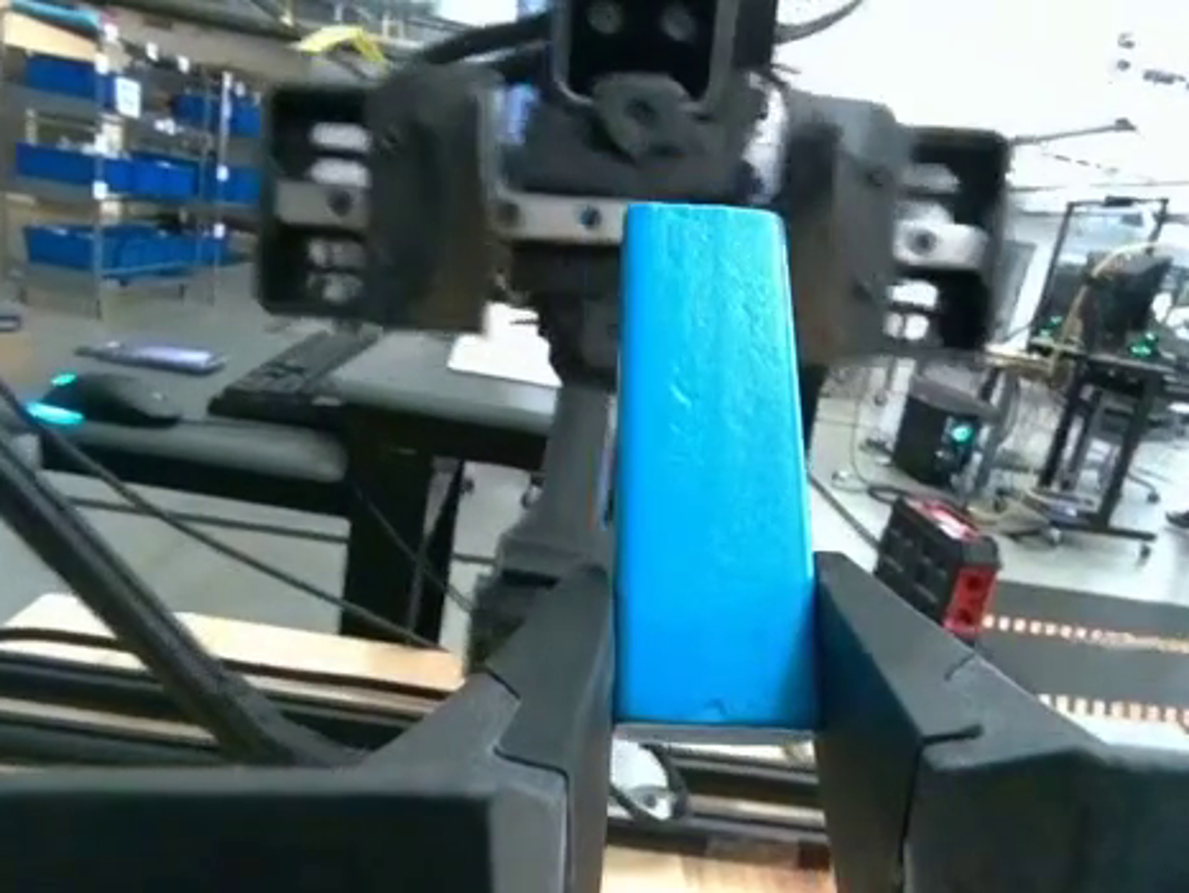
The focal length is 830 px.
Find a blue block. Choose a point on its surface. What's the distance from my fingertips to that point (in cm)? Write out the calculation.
Where the fingertips would meet: at (680, 603), depth ~ 10.9 cm
Blue block: at (715, 531), depth ~ 10.3 cm
Ahead = object depth - fingertip depth = 10.3 - 10.9 = -0.6 cm
Right of the fingertips ~ 0.4 cm
Down from the fingertips ~ -1.0 cm
Straight-line distance = sqrt(ahead**2 + right**2 + down**2) = sqrt((-0.6)**2 + 0.4**2 + (-1.0)**2) = 1.2 cm
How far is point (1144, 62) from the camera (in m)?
4.583
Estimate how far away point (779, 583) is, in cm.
10.0
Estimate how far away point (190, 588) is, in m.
1.878
